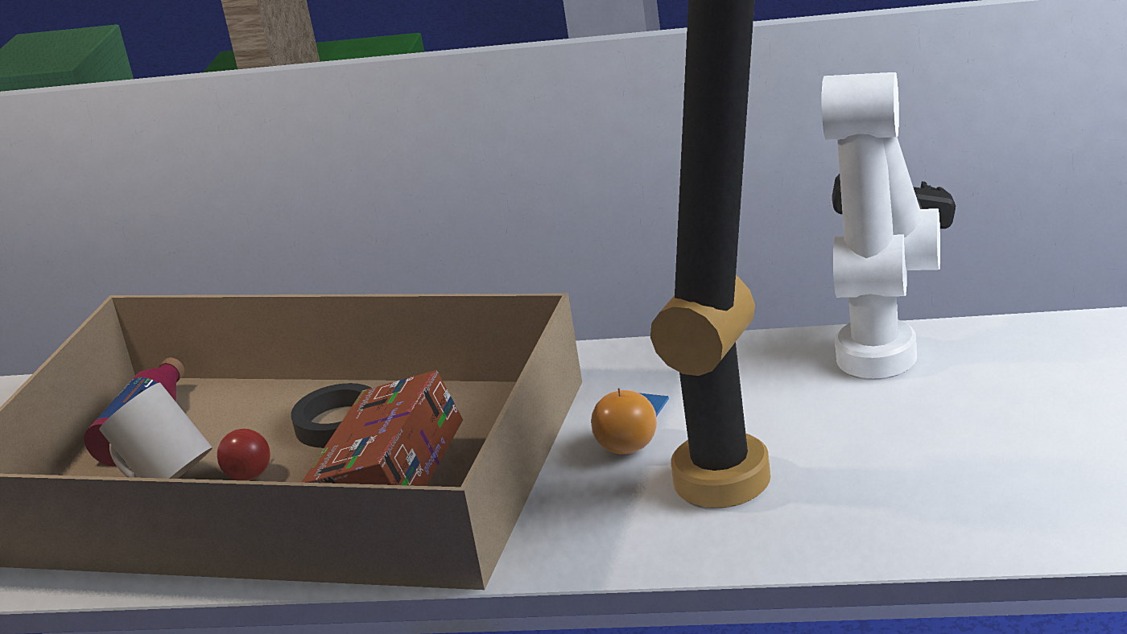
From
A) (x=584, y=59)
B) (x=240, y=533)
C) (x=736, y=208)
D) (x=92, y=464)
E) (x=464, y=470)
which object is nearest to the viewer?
(x=736, y=208)

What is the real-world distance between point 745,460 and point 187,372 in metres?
0.780

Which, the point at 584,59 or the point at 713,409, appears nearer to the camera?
the point at 713,409

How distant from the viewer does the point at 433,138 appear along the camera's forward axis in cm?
241.9

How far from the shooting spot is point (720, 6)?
1.554 m

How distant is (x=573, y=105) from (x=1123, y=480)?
93.4cm

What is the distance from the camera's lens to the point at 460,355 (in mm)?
2104

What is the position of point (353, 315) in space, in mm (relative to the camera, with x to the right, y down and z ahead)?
(-253, -1, 2115)

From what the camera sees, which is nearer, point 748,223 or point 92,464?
point 92,464

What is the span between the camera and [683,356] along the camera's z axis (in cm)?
174.6

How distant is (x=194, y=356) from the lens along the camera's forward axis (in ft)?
7.248

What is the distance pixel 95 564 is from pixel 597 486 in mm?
542

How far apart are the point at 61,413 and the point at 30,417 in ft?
0.206

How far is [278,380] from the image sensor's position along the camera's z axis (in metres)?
2.191

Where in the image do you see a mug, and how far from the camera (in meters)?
(154, 437), 1.936 meters

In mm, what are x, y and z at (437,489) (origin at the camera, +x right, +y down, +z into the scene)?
(-122, 167, 1703)

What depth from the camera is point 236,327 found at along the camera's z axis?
7.117ft

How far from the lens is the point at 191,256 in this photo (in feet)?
8.400
